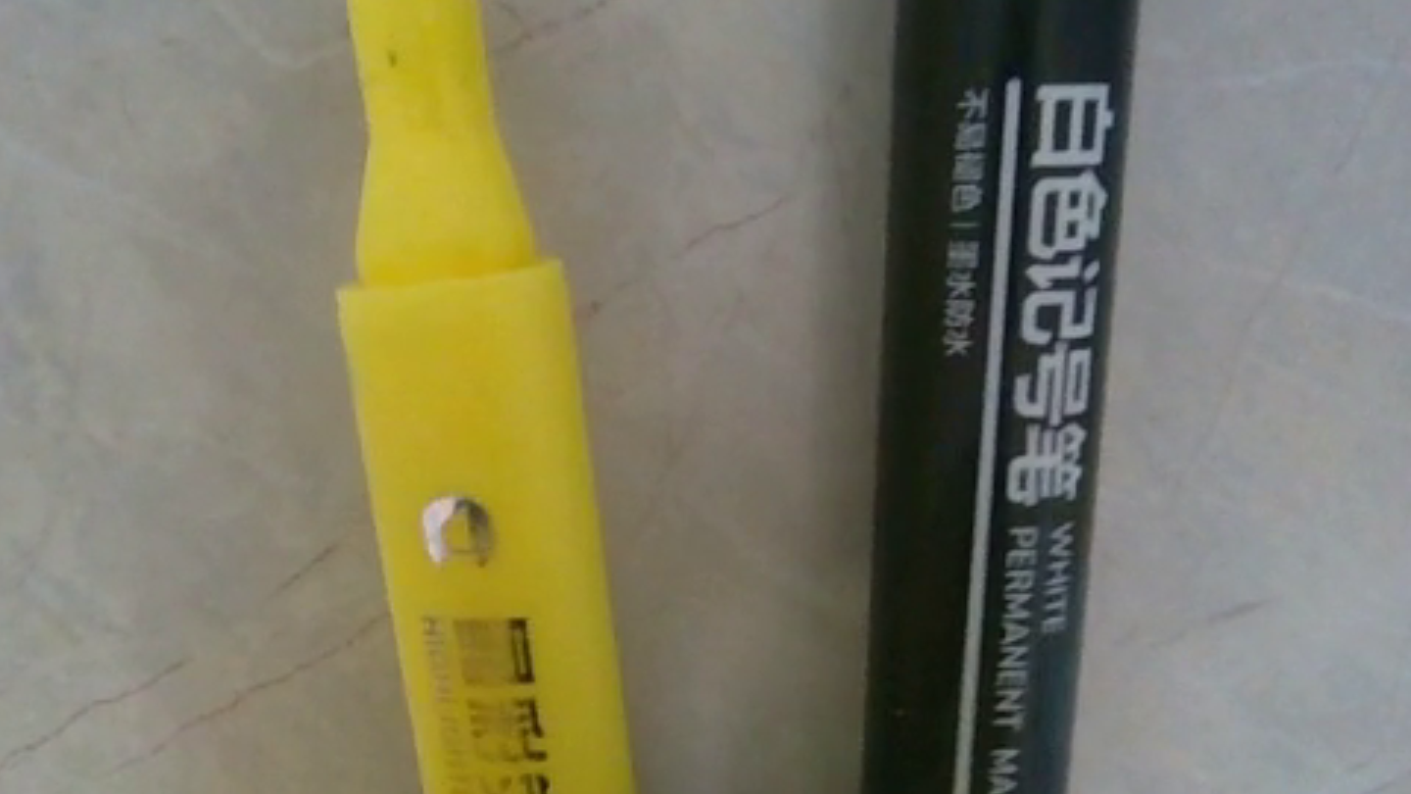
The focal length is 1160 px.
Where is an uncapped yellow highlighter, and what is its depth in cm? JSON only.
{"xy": [480, 645], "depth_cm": 7.6}
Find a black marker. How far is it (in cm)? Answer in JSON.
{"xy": [1024, 351], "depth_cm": 7.5}
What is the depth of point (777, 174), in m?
0.083
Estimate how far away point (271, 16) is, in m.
0.077
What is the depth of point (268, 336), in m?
0.082
